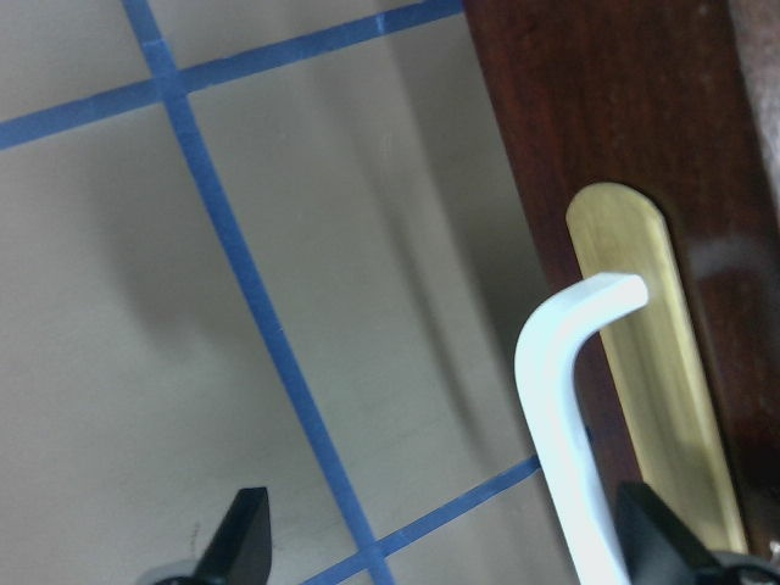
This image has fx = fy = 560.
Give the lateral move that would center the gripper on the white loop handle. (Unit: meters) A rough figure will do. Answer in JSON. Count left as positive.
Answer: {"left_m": -0.04}
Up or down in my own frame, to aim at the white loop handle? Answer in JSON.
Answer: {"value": "up"}
